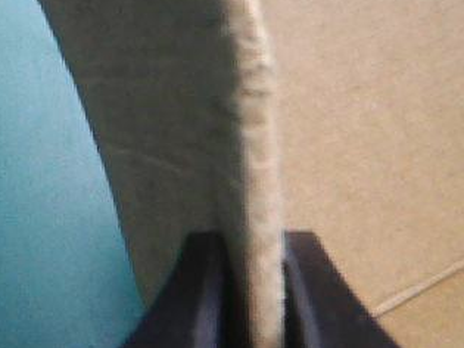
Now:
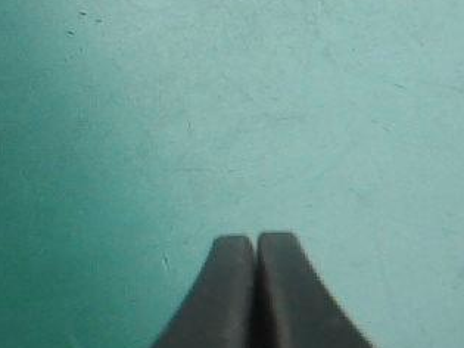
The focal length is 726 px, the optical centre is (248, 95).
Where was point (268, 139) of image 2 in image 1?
out of view
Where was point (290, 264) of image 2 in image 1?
on the gripper
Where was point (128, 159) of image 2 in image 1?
out of view
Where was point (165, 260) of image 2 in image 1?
out of view
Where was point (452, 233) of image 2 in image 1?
out of view
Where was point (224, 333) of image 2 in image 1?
on the gripper
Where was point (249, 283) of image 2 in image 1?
on the gripper
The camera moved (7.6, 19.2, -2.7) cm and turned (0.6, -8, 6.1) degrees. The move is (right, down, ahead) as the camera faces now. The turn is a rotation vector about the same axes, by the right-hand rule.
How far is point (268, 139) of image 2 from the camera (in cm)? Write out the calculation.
In image 1: out of view, so can't triangulate
Depth ≈ 38.3 cm
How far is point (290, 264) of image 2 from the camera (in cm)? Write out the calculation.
In image 1: it moves with the camera, so can't triangulate
Depth ≈ 10.4 cm
